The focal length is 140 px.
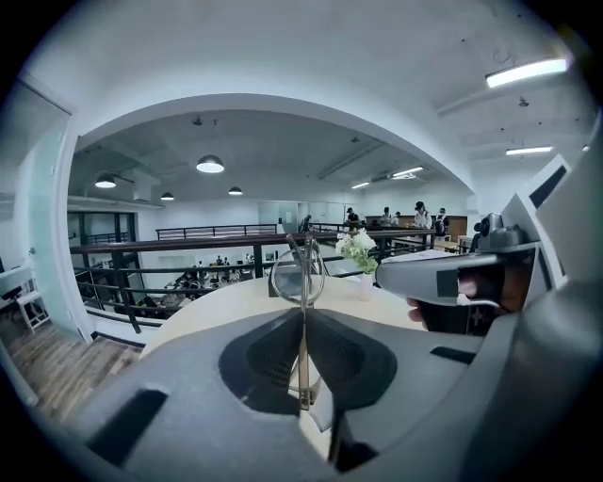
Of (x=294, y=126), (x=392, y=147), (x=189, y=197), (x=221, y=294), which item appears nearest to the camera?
(x=221, y=294)

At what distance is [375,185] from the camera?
593.0 centimetres

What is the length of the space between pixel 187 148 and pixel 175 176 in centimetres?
200.5

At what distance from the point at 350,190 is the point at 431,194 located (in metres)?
3.45

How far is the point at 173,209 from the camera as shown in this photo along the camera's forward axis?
418.1 centimetres

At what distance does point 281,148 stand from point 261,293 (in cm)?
415.5

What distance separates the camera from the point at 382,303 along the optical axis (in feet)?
1.74

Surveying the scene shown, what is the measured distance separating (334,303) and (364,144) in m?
4.38

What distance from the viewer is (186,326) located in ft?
1.18

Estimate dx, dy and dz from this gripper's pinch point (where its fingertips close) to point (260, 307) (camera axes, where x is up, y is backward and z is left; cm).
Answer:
(-22.5, -41.8, 17.2)

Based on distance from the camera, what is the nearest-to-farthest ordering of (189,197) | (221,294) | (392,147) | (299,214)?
(221,294) → (392,147) → (189,197) → (299,214)

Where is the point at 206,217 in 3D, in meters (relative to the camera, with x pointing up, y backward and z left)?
(0.773, -4.760, 3.549)

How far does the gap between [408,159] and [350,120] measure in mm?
4180

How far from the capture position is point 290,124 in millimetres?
2664

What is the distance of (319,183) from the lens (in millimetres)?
5993

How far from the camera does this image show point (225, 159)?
3.87m

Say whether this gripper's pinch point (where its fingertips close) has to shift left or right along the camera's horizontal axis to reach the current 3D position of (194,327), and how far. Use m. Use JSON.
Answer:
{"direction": "left", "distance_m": 0.366}

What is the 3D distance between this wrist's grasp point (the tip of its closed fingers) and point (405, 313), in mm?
577

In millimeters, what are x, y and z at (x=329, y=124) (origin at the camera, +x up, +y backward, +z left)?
(2570, -2677, -631)

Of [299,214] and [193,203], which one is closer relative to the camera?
[193,203]

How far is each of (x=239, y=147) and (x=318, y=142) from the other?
85.42 inches

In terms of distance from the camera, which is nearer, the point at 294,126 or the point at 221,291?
the point at 221,291

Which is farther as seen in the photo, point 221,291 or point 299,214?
point 299,214

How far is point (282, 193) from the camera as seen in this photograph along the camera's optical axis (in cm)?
559.3

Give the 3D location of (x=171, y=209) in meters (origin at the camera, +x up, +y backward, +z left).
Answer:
(1.075, -4.128, 4.815)

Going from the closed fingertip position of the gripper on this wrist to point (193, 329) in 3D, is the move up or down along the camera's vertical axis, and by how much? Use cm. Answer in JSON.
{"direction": "down", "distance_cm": 24.8}

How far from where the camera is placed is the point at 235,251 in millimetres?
5506
